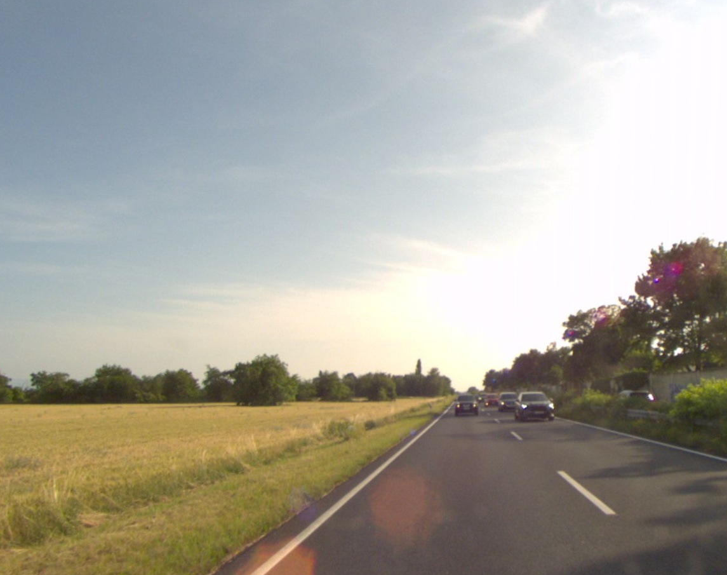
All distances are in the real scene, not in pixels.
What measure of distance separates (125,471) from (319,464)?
506 cm

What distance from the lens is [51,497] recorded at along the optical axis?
12256 millimetres

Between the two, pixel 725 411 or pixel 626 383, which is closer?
pixel 725 411

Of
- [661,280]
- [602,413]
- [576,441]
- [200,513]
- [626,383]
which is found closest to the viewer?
[200,513]

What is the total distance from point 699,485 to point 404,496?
16.4ft

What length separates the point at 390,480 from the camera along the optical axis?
1091 cm

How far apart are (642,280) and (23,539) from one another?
59456mm

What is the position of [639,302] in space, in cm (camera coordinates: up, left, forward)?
(-134, -2924, 5763)

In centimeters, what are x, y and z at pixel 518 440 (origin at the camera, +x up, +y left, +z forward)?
(-503, -520, 1812)

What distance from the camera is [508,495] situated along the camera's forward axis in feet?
28.4

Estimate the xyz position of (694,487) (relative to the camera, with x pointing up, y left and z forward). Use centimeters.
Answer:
(-324, -553, 842)

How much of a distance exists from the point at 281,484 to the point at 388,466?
278cm

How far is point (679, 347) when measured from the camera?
51.3 meters

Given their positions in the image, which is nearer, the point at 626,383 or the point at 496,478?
the point at 496,478

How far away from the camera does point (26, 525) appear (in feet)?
33.0

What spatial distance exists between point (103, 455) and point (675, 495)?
729 inches

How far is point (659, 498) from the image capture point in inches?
304

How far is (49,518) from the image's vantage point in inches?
412

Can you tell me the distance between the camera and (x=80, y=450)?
2305 cm

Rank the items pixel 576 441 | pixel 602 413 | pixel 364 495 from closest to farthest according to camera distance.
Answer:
pixel 364 495 < pixel 576 441 < pixel 602 413

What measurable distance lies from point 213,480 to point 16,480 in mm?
4350

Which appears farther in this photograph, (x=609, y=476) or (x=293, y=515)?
(x=609, y=476)

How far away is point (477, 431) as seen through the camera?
2404cm
